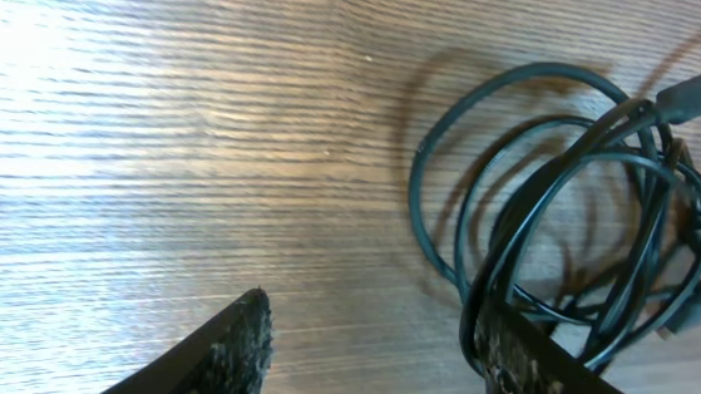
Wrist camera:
The plug @ (692, 98) sits 11.7 centimetres from the gripper's fingertips.
